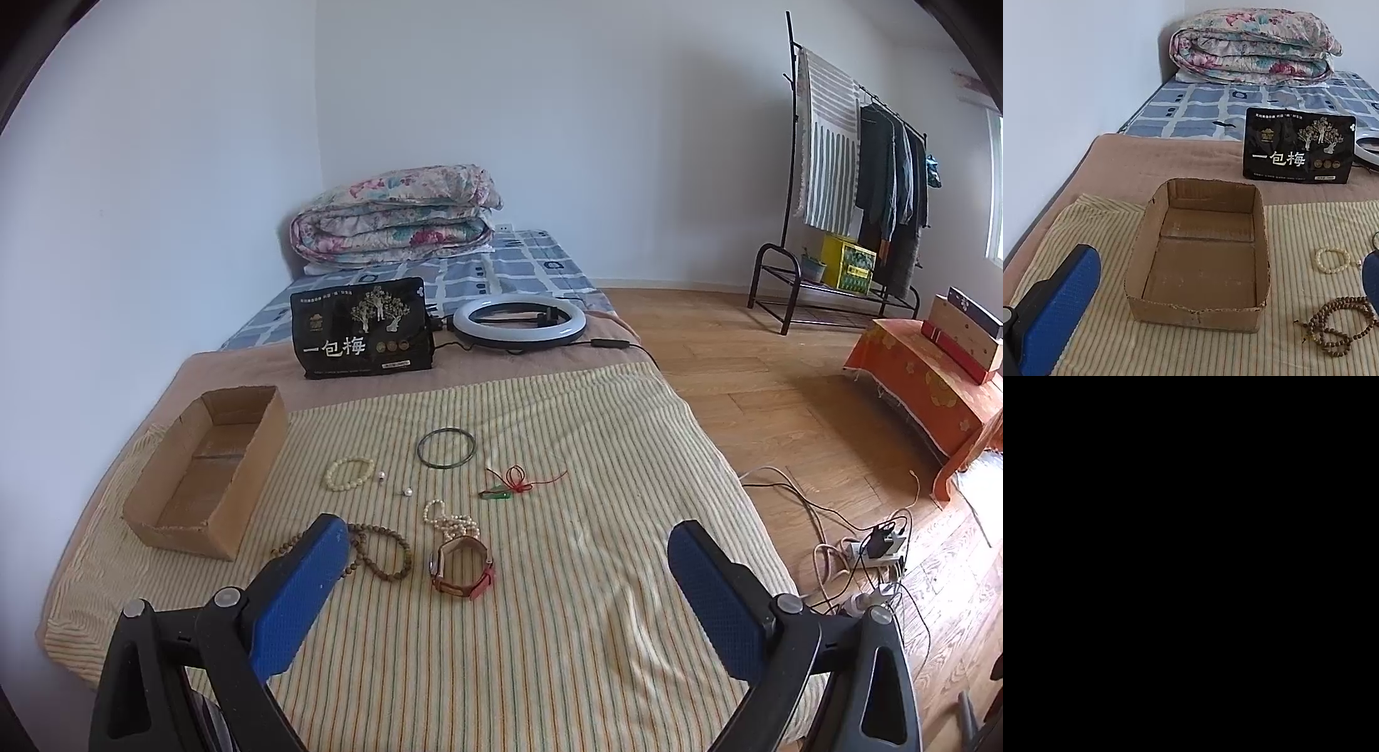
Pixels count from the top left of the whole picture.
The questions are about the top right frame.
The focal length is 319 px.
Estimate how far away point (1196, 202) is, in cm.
56.3
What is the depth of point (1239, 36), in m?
1.258
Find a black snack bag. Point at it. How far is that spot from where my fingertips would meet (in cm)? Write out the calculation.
Where the fingertips would meet: pixel (1227, 242), depth ≈ 13.1 cm
Black snack bag: pixel (1299, 151), depth ≈ 64.9 cm
Ahead = object depth − fingertip depth = 64.9 − 13.1 = 51.8 cm
Right of the fingertips ≈ 14.8 cm
Down from the fingertips ≈ -5.0 cm
Straight-line distance = √(ahead² + right² + down²) = √(51.8² + 14.8² + (-5.0)²) = 54.1 cm
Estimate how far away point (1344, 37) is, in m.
1.677
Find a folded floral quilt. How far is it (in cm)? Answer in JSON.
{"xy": [1253, 48], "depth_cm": 129.6}
